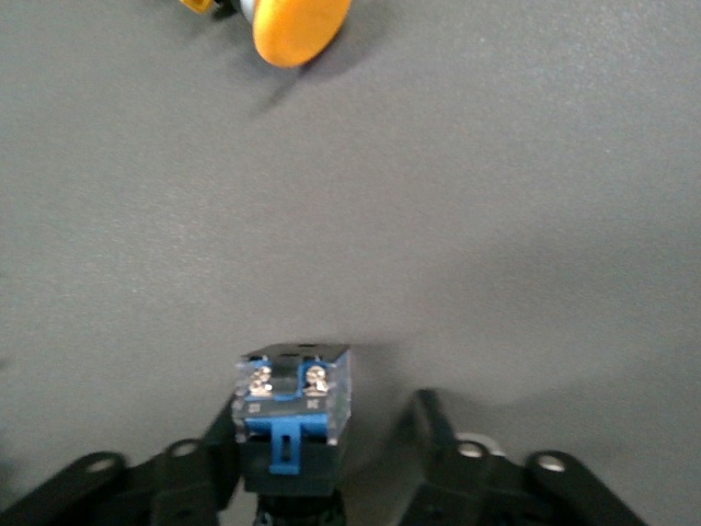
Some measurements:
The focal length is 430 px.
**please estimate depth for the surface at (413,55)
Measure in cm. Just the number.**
14.4

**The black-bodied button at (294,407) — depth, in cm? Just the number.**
10.6

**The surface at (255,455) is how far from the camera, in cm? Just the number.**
10.9

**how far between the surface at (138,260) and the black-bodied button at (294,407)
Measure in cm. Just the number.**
9.1

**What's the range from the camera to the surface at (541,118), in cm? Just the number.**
14.1

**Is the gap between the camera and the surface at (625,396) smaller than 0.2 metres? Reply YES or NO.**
YES

